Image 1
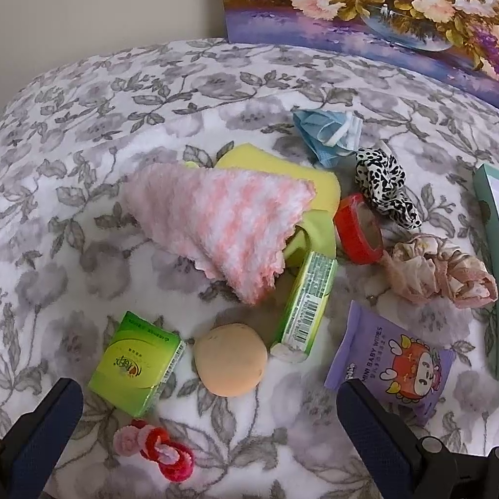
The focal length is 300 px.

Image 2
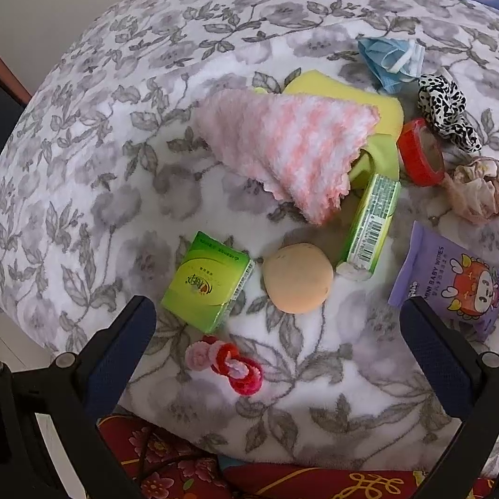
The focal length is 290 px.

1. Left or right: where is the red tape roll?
right
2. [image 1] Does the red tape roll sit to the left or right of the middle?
right
